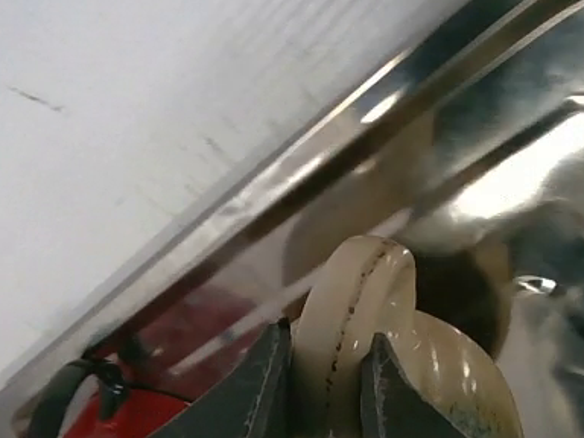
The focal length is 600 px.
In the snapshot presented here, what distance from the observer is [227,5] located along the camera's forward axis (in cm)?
17.3

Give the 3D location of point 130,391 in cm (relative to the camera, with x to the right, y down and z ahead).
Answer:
(-6.9, 7.4, 25.8)

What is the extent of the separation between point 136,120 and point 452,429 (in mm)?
151

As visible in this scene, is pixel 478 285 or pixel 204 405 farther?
pixel 478 285

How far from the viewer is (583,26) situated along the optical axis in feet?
0.494

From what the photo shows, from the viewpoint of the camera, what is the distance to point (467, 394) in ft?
0.551

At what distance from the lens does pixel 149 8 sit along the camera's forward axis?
0.180 m

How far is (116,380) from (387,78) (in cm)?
16.9

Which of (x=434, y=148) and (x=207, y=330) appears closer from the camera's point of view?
(x=434, y=148)

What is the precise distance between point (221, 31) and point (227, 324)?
0.363ft

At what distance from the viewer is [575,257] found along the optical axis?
182mm

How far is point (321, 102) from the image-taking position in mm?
179

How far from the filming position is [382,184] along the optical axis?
0.618ft

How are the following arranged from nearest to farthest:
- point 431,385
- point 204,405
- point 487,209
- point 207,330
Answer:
point 204,405
point 431,385
point 487,209
point 207,330

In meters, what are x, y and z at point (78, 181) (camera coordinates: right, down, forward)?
(-0.074, -0.013, 0.219)

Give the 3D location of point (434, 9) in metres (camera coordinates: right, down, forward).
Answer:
(0.037, -0.054, 0.157)

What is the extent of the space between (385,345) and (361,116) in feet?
0.240

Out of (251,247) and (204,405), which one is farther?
(251,247)

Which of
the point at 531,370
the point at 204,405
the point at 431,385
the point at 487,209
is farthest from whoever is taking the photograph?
the point at 531,370

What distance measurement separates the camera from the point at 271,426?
3.46 inches

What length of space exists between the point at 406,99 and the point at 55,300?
0.168 metres

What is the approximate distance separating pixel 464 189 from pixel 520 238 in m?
0.025

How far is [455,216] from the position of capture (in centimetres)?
18.7
